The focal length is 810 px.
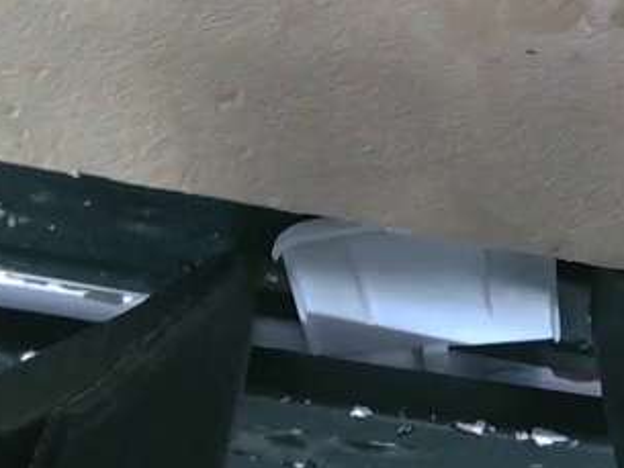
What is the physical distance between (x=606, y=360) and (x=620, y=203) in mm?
34

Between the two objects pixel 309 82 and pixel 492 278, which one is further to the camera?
pixel 492 278

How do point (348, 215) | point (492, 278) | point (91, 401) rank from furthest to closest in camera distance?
1. point (492, 278)
2. point (348, 215)
3. point (91, 401)

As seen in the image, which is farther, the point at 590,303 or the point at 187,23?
the point at 590,303

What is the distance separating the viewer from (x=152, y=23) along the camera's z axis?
4.06 inches

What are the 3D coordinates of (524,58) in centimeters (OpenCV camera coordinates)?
(2.7, -2.2, 9.9)

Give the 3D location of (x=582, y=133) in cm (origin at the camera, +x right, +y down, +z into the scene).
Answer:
(3.7, -1.4, 10.6)

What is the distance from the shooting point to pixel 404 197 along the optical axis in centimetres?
11.7

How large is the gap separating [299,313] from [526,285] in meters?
0.043

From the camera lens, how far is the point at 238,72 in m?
0.107

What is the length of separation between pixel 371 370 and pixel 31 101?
75mm

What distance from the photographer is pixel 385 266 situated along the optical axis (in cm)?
14.4

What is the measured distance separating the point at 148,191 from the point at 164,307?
1.36 inches

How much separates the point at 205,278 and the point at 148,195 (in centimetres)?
2.3

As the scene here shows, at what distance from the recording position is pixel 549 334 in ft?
0.496

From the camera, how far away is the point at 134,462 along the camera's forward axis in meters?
0.097

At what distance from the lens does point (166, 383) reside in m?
0.107

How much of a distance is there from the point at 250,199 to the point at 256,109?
0.053ft

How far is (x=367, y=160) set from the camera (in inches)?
4.47

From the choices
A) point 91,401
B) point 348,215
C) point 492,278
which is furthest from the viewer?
point 492,278

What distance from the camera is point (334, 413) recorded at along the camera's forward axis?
0.149 metres

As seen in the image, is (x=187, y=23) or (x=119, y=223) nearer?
(x=187, y=23)

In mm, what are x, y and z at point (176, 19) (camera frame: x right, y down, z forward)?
(-17, -27, 102)
